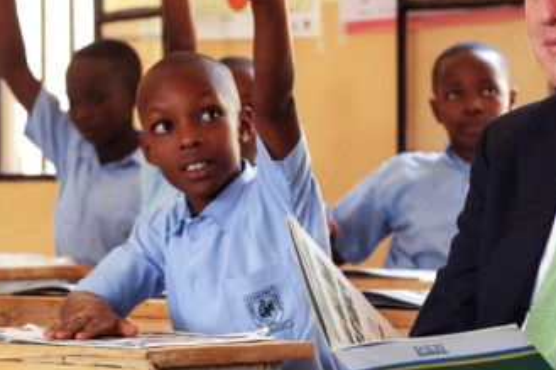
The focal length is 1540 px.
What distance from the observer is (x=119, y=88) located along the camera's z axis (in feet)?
15.6

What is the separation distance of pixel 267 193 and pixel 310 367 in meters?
0.34

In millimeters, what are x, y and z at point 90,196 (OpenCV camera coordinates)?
(-581, 37, 4800)

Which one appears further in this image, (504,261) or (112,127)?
(112,127)

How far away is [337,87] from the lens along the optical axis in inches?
224

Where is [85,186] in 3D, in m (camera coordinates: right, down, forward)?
(-0.60, 0.01, 4.85)

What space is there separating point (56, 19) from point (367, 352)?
523 cm

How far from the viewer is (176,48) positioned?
4.08 m

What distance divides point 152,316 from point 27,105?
1614 mm

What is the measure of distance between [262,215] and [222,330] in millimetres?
228

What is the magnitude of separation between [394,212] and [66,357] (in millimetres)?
2657

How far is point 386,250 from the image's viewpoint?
18.2ft

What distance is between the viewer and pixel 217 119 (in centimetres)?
285

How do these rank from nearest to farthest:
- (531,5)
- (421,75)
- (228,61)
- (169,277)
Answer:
(531,5) < (169,277) < (228,61) < (421,75)

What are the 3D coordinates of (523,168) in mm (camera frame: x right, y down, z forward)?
(336, -23, 2098)

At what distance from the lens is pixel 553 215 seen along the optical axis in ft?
6.63

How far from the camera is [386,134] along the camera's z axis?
5.58 metres

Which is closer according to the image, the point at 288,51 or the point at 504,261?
the point at 504,261

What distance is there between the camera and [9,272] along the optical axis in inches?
171

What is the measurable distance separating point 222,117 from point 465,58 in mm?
1991

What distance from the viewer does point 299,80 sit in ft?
19.0

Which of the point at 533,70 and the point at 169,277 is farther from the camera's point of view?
the point at 533,70

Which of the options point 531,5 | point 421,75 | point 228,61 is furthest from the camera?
point 421,75
